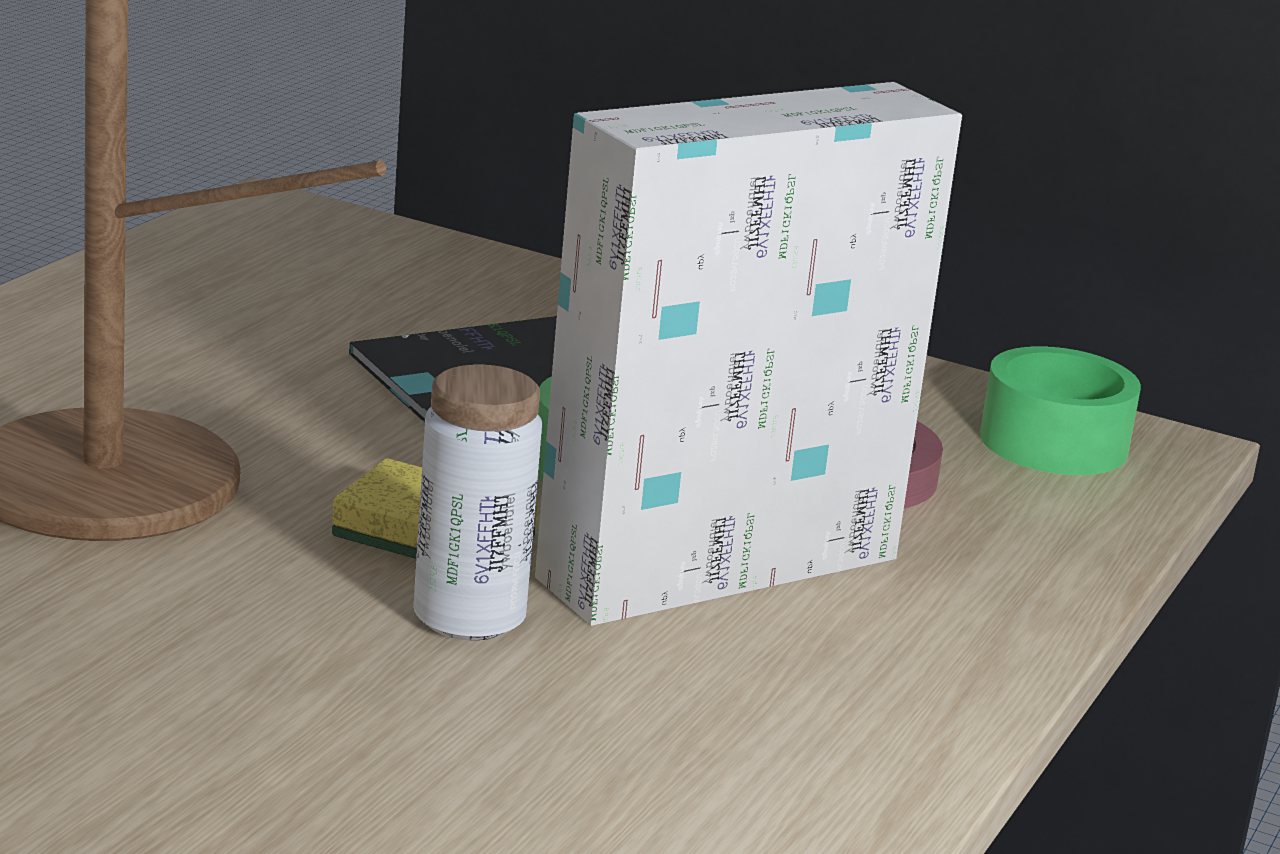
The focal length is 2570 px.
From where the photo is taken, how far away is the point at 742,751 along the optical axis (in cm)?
128.7

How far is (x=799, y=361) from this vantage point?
139.6 centimetres

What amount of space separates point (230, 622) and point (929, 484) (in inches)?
17.86

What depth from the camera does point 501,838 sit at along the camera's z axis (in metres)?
1.196

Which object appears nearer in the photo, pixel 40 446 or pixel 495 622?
pixel 495 622

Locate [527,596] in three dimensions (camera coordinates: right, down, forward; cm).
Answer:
(-6.0, 9.1, 137.8)

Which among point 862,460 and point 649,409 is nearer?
point 649,409

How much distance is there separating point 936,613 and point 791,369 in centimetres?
16.6

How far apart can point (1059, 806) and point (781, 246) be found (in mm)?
931

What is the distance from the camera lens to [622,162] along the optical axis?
4.243 feet

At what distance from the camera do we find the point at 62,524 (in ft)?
4.662

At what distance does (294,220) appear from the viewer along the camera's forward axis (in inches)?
75.85

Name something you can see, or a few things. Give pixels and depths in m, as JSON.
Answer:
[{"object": "jar", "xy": [477, 502], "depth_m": 1.325}]

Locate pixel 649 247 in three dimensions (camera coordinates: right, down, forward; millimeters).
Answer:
(5, -91, 1309)

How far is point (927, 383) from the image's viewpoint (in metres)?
1.749

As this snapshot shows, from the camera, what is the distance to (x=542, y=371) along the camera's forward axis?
5.521 feet

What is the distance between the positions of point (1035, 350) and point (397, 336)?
0.422 meters

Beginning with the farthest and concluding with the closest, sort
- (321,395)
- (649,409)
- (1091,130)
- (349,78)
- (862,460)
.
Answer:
(349,78) > (1091,130) > (321,395) > (862,460) > (649,409)
